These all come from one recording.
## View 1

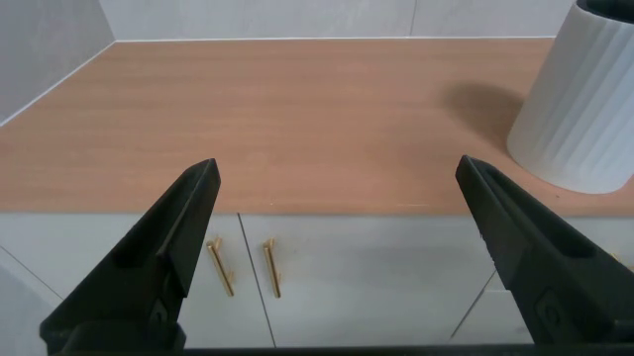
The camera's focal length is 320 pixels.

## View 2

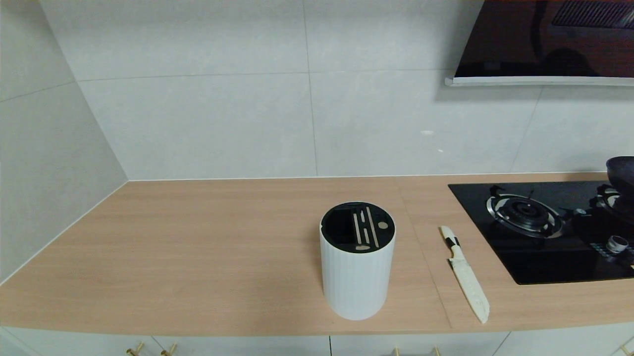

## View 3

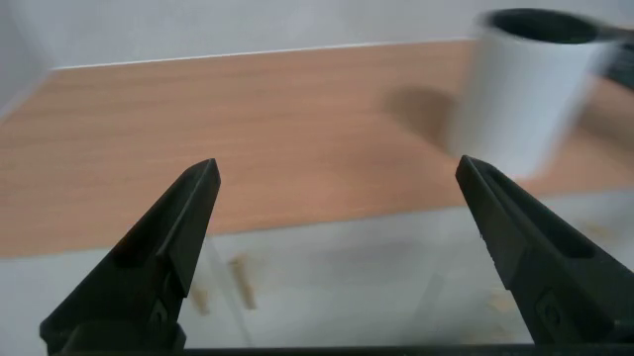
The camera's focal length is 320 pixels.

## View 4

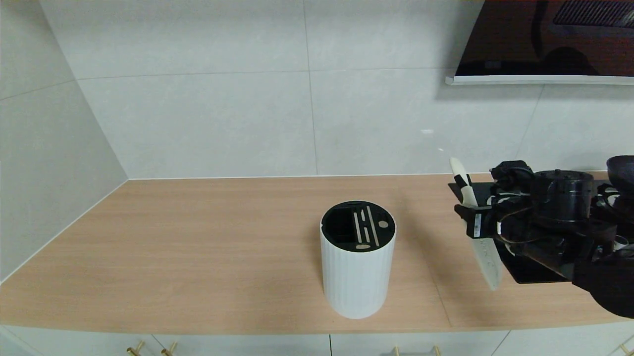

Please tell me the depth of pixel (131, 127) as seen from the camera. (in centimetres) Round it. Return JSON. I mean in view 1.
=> {"estimate_cm": 55}
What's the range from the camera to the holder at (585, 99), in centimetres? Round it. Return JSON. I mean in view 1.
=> {"estimate_cm": 36}
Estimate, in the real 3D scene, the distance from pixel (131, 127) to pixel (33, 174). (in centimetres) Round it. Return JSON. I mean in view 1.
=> {"estimate_cm": 15}
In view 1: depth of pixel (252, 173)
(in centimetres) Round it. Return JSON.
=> {"estimate_cm": 45}
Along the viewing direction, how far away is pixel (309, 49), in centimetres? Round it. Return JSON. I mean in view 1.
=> {"estimate_cm": 79}
